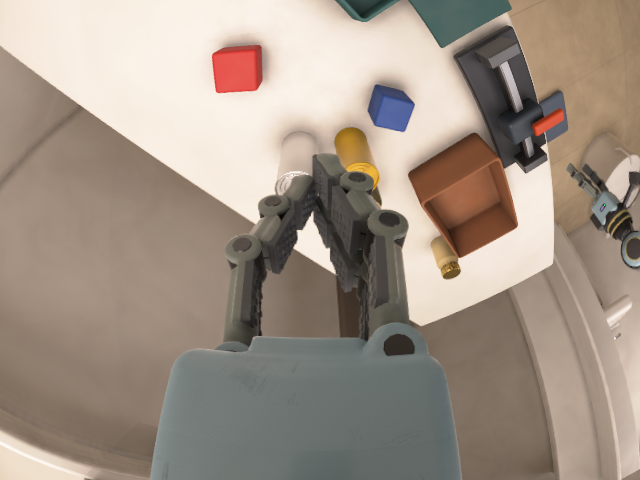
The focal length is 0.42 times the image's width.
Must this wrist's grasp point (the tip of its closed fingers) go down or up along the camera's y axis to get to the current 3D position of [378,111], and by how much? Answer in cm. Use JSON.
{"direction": "up", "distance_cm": 15.1}

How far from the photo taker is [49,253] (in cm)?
65.6

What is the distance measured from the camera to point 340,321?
4.114 feet

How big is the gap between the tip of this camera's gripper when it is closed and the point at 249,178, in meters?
0.373

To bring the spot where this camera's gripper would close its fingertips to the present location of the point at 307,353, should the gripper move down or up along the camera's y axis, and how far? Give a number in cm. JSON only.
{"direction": "down", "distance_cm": 5.1}

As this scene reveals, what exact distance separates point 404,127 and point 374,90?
0.072 metres

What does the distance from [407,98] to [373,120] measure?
0.195ft

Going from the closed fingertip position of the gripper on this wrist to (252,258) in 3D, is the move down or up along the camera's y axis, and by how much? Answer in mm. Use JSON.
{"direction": "down", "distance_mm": 31}

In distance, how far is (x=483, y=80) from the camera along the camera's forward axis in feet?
1.017

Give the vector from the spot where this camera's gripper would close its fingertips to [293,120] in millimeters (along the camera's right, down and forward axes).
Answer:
(-39, -166, 254)

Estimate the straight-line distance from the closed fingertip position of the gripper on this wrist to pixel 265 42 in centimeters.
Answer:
30.3

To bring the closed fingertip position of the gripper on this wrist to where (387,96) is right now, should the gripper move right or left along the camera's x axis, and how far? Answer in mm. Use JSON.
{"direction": "right", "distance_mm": 92}

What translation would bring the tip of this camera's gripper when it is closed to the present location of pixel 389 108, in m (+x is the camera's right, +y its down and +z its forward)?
(0.097, -0.154, 0.182)

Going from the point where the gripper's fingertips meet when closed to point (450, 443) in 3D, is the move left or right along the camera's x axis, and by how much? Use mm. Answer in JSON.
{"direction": "right", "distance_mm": 29}

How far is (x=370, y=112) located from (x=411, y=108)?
0.065 meters

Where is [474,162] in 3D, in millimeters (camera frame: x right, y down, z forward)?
(251, -126, 375)

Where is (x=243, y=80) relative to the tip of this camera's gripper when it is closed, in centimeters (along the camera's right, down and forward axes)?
(-9.7, -18.4, 15.4)

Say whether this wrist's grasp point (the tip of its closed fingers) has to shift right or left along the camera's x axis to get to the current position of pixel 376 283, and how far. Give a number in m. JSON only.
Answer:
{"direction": "right", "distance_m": 0.019}

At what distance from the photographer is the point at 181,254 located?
46.80 inches

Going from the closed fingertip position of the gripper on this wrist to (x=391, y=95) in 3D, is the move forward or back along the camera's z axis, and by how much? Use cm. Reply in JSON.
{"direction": "forward", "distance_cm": 17.5}
